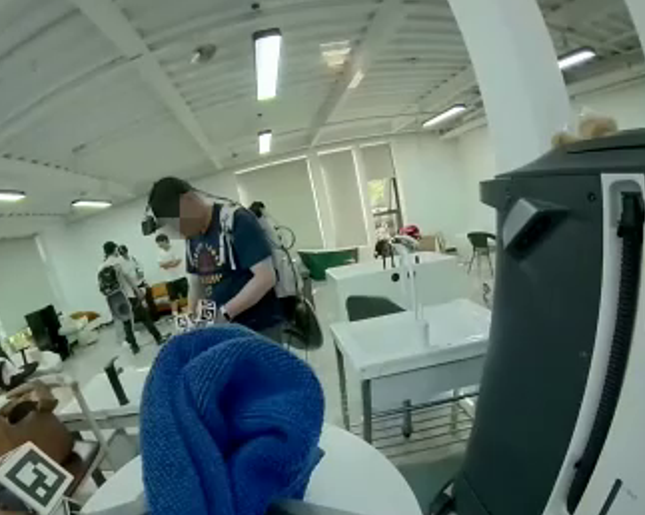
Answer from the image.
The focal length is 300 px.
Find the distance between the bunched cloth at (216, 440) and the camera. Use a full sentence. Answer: The z-distance from the camera to the bunched cloth at (216, 440) is 75 mm.
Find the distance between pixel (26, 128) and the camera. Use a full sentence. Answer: The z-distance from the camera to pixel (26, 128) is 2001 mm.
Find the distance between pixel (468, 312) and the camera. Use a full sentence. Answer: The z-distance from the camera to pixel (468, 312) is 1371 mm.
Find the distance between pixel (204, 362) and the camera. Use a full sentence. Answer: The z-distance from the camera to pixel (204, 362) is 83 mm.
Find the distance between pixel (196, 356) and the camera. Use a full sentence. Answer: The z-distance from the camera to pixel (196, 356) is 85 mm.
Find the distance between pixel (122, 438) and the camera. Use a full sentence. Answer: The z-distance from the camera to pixel (122, 438) is 1133 mm.
